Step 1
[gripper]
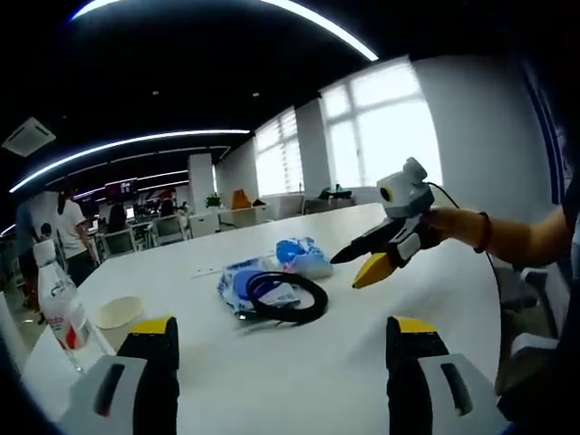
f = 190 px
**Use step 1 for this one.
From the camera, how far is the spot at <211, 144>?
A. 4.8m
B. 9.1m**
A

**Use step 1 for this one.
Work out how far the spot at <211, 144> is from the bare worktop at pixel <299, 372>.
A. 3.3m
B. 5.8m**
B

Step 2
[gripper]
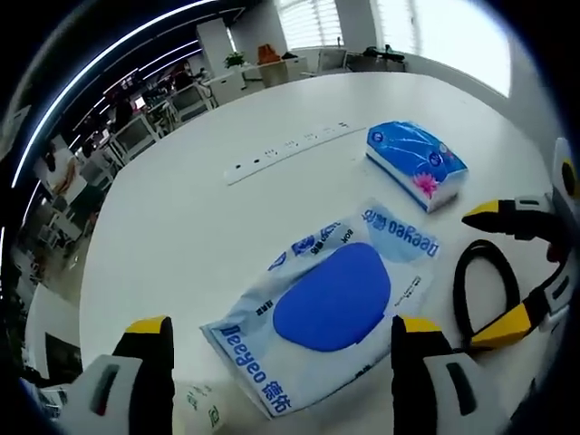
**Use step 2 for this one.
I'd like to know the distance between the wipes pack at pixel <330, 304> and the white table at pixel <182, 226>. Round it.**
0.2m

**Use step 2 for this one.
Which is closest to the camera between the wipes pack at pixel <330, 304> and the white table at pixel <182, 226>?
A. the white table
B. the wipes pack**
B

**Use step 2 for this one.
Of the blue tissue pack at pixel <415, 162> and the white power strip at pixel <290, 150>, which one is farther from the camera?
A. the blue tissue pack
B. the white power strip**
B

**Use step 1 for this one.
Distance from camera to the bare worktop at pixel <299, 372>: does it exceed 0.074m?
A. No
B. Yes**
B

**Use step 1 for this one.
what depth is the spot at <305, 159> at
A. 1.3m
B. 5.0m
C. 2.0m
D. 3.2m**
D

